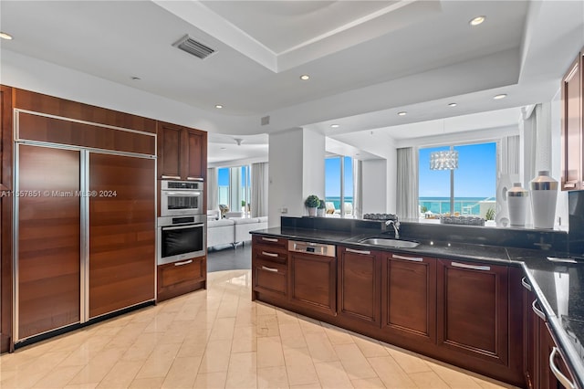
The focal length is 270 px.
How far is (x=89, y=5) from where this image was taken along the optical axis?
74.9 inches

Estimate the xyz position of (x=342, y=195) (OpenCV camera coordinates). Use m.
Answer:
(1.56, 0.04, 8.25)

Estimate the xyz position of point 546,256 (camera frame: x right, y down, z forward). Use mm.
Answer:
(2019, 489, 2129)

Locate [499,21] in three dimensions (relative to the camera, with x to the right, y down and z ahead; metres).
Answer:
(1.55, -1.29, 2.00)

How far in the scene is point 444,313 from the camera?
2201 millimetres

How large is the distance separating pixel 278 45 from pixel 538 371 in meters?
3.12

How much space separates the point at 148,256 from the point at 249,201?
7.56 m

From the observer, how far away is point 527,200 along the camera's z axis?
102 inches

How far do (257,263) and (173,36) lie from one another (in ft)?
8.62

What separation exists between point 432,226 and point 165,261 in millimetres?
3296

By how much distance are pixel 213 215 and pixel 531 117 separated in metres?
8.43

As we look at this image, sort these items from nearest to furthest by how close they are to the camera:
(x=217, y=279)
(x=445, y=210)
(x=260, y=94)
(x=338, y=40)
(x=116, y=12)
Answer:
(x=116, y=12) < (x=338, y=40) < (x=260, y=94) < (x=217, y=279) < (x=445, y=210)

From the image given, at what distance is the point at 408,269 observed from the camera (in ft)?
7.77

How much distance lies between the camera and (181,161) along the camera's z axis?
12.2 ft

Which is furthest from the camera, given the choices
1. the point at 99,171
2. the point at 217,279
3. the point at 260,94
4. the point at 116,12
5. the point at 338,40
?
the point at 217,279

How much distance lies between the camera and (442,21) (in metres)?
1.99

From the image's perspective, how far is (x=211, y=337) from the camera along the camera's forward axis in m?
2.67

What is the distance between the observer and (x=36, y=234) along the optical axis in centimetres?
249

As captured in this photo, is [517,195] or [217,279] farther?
[217,279]

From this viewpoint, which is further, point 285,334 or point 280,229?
point 280,229

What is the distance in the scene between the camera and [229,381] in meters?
2.02

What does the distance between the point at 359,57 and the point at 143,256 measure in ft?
10.9
